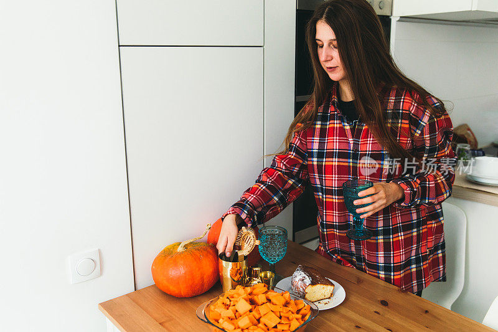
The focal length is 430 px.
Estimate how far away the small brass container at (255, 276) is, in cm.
123.2
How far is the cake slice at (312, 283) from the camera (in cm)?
118.3
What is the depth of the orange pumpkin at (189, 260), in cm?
122.4
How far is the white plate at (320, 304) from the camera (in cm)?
121.0
